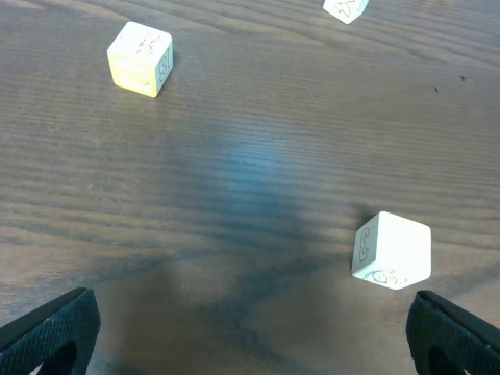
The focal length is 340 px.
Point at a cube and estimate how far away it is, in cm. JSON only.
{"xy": [392, 240], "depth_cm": 17.4}
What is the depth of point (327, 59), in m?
0.278
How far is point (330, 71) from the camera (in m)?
0.272
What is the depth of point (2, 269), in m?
0.165
